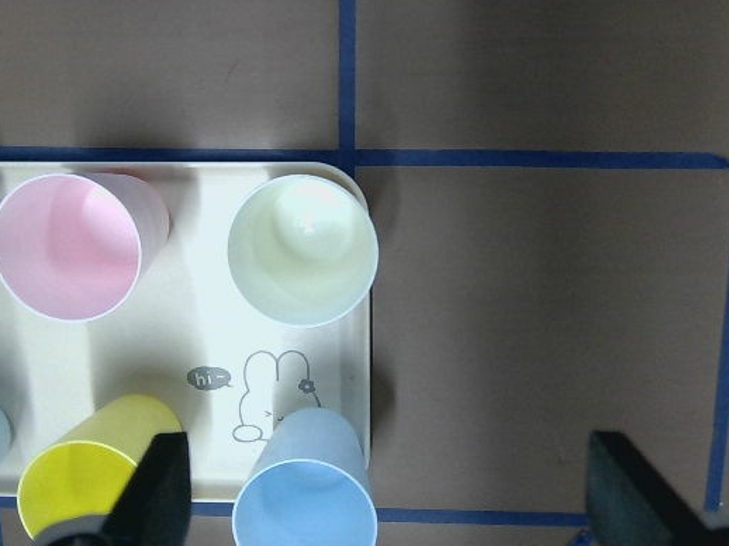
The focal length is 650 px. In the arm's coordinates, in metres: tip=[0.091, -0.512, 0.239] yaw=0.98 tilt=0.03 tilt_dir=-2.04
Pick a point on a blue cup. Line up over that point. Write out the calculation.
Blue cup: pixel (304, 501)
Going straight down, the gripper lands at: (377, 256)
Error right in the image ≈ -0.048 m
Error up in the image ≈ -0.154 m
Image right, in the arm's axes = (cos(yaw), sin(yaw)) = (cos(0.98), sin(0.98)) = (0.557, 0.830)
Image up, in the arm's axes = (-sin(yaw), cos(yaw)) = (-0.830, 0.557)
Move = error right × image right + error up × image up = -0.048 × (0.557, 0.830) + (-0.154) × (-0.830, 0.557) = (0.101, -0.126) m
Target = tip + move = (0.091, -0.512) + (0.101, -0.126) = (0.192, -0.638) m
Distance to move = √(0.101² + (-0.126)²) = 0.161 m
Already lined up (within 0.02 m)? 0.161 ≥ 0.02, so no
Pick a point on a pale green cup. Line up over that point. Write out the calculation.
Pale green cup: pixel (304, 246)
Going straight down, the gripper lands at: (377, 256)
Error right in the image ≈ -0.046 m
Error up in the image ≈ 0.007 m
Image right, in the arm's axes = (cos(yaw), sin(yaw)) = (cos(0.98), sin(0.98)) = (0.557, 0.830)
Image up, in the arm's axes = (-sin(yaw), cos(yaw)) = (-0.830, 0.557)
Move = error right × image right + error up × image up = -0.046 × (0.557, 0.830) + 0.007 × (-0.830, 0.557) = (-0.031, -0.034) m
Target = tip + move = (0.091, -0.512) + (-0.031, -0.034) = (0.060, -0.546) m
Distance to move = √((-0.031)² + (-0.034)²) = 0.046 m
Already lined up (within 0.02 m)? 0.046 ≥ 0.02, so no
